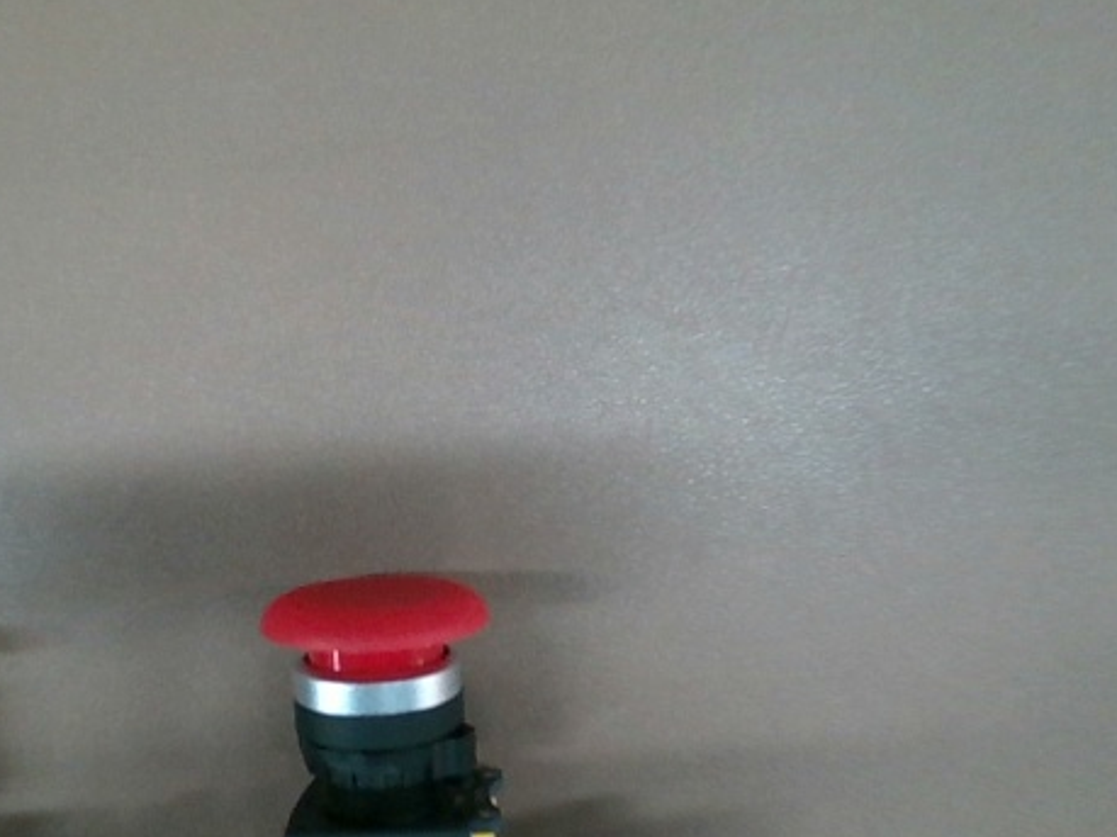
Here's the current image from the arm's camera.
Let me know the length of the red button at column 363, row 626. Answer: ~1.5 inches
How far is the red button at column 363, row 626 from me, looking through this camera? Answer: ~6.1 inches
